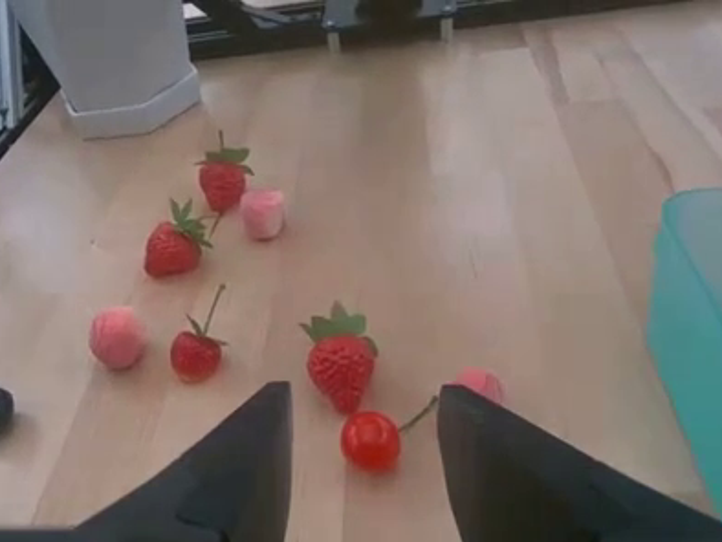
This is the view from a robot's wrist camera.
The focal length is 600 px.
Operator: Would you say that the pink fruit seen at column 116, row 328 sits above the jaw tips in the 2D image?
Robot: Yes.
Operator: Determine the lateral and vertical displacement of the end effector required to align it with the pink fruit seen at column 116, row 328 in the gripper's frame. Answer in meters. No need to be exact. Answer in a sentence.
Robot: The sideways and vertical offset from the gripper's axis to the pink fruit seen at column 116, row 328 is 0.11 meters left and 0.05 meters down.
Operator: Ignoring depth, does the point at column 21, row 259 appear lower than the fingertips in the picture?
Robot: No.
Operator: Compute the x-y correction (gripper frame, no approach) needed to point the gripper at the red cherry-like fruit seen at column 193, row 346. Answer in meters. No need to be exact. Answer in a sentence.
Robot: To line the gripper up with the red cherry-like fruit seen at column 193, row 346 in its own frame, it should move 0.07 meters left and 0.06 meters down.
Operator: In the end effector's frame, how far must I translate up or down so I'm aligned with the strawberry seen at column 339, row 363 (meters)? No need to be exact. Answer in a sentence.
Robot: The up/down move of the end effector in its own frame that lines it up with the strawberry seen at column 339, row 363 is 0.06 meters down.
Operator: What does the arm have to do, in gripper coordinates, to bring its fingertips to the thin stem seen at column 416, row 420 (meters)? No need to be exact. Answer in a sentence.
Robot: Measured from the fingertips in the gripper frame, the thin stem seen at column 416, row 420 lies 0.04 meters right, 0.08 meters down and 0.15 meters forward.
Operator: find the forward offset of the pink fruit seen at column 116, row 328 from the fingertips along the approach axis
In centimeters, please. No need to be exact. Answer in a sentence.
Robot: Projected onto the approach axis, the distance from the fingertips to the pink fruit seen at column 116, row 328 comes to 20 centimeters.
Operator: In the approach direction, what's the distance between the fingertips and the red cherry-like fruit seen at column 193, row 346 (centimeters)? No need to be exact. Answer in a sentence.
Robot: Only counting the approach direction, the red cherry-like fruit seen at column 193, row 346 is forward of the fingertip plane by 19 centimeters.
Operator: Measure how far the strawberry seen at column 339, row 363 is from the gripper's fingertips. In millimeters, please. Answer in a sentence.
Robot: The gap between the jaw tips and the strawberry seen at column 339, row 363 is about 164 millimeters.
